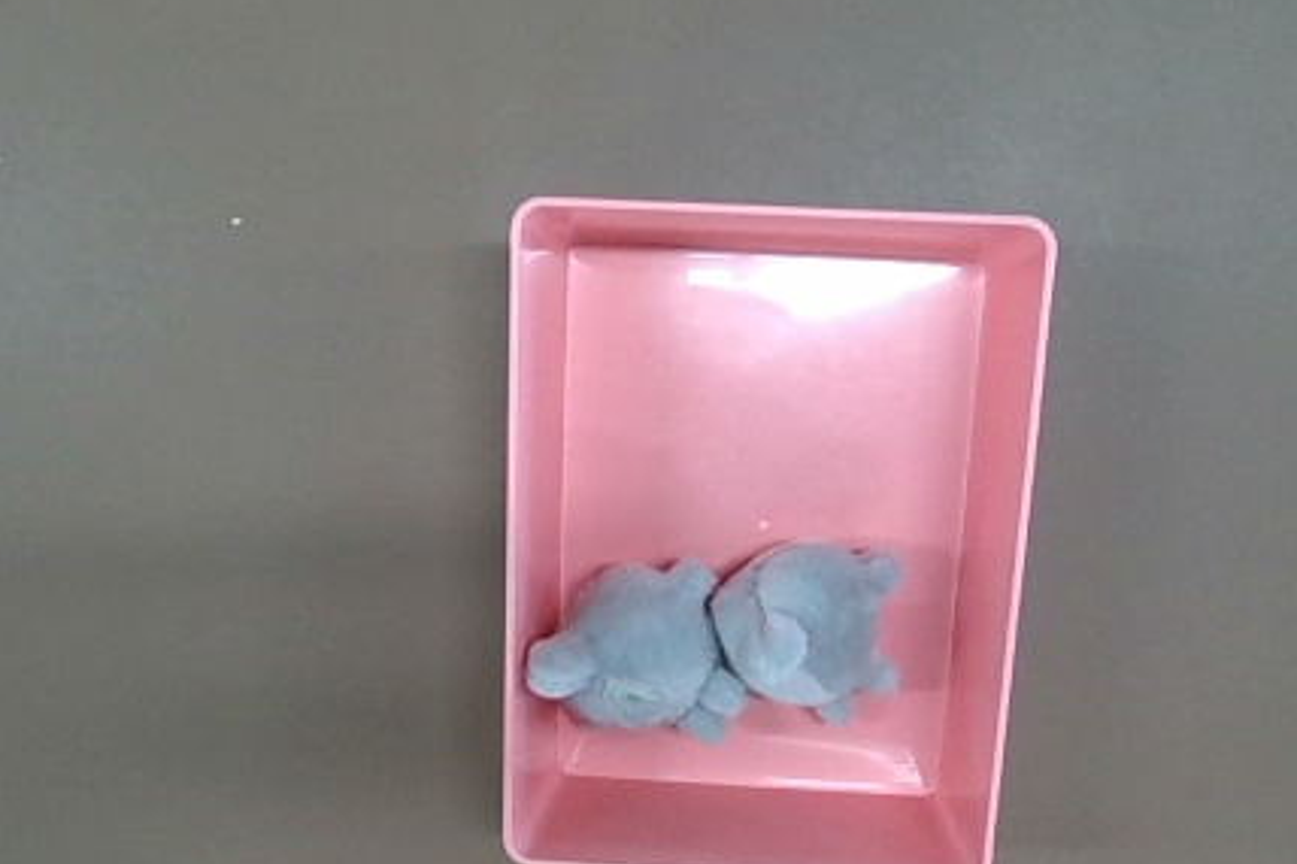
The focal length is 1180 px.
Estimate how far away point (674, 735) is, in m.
0.668
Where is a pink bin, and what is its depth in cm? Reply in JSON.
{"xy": [746, 383], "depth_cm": 62.5}
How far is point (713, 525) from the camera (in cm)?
64.2
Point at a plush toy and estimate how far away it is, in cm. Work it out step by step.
Location: (637, 659)
Opposite edges: (630, 726), (654, 567)
Apparent span = √((654 - 630)² + (726 - 567)²) = 161 px
Physical span ≈ 8.3 cm
Distance from the camera = focal length × physical span / apparent span = 1180 × 8.3 / 161 = 60.8 cm
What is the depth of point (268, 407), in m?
0.641
